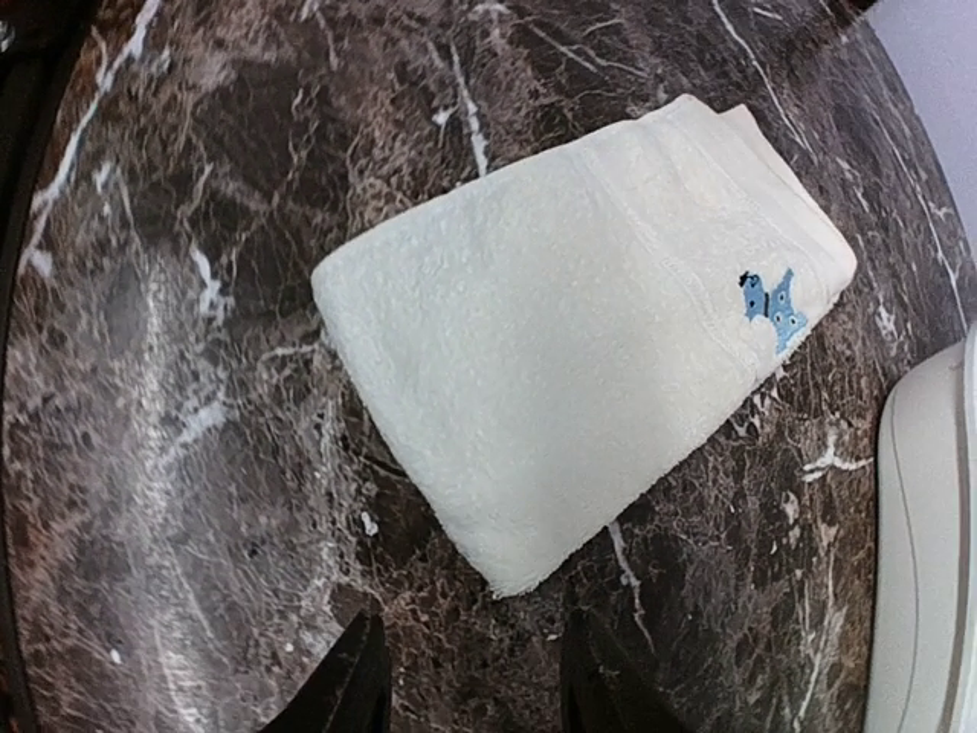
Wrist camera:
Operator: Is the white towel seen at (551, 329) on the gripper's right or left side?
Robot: right
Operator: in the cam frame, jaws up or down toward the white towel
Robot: up
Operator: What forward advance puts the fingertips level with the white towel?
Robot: 0.106 meters
